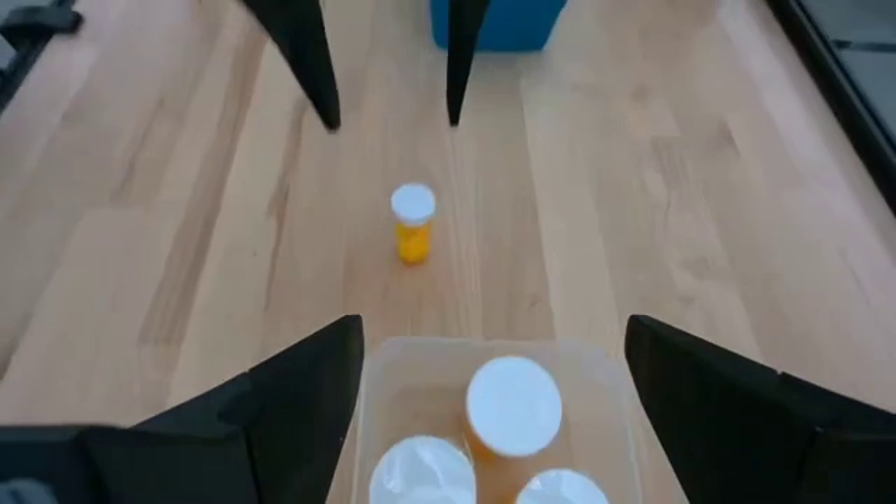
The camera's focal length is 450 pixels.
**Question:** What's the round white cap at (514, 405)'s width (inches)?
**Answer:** roughly 1.7 inches

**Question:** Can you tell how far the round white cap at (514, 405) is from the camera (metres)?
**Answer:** It's 0.205 metres away.

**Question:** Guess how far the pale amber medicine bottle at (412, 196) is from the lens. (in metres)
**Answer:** It's roughly 0.266 metres from the lens.

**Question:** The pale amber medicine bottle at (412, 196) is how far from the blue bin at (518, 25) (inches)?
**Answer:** approx 9.3 inches

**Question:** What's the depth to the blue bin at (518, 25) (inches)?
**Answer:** About 16.0 inches from the camera.

